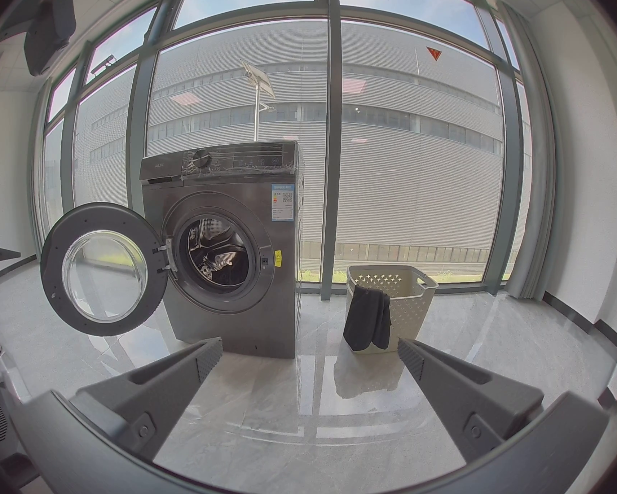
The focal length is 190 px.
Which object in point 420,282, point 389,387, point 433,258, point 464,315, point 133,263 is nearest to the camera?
point 133,263

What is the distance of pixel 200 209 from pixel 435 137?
1.435m

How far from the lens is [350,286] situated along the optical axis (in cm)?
77.2

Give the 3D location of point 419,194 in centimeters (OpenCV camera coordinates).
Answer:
(74.0, -35.0, 111.6)

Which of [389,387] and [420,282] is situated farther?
[420,282]

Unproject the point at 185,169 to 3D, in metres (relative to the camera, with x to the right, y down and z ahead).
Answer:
(-0.390, -0.246, 0.505)

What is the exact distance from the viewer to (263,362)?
2.355 feet

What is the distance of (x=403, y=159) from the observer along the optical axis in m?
1.058

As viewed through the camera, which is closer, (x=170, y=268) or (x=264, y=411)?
(x=264, y=411)

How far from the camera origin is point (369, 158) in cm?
105.9

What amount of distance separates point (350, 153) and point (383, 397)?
48.50 inches

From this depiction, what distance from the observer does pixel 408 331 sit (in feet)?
2.418

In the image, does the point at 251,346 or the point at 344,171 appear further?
the point at 344,171

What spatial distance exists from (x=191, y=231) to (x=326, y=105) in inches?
41.83

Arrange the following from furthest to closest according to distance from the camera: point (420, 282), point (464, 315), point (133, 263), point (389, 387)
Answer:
1. point (464, 315)
2. point (420, 282)
3. point (389, 387)
4. point (133, 263)

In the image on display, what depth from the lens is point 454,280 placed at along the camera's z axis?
4.316 feet

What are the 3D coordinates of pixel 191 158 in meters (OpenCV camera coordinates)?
(-0.373, -0.283, 0.502)

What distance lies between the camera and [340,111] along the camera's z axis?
0.882 metres

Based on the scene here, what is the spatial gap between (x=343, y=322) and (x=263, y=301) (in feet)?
1.838

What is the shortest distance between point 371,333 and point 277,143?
0.733 metres

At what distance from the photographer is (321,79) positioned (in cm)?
97.3

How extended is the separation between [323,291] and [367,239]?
445 millimetres

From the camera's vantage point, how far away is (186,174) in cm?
50.6
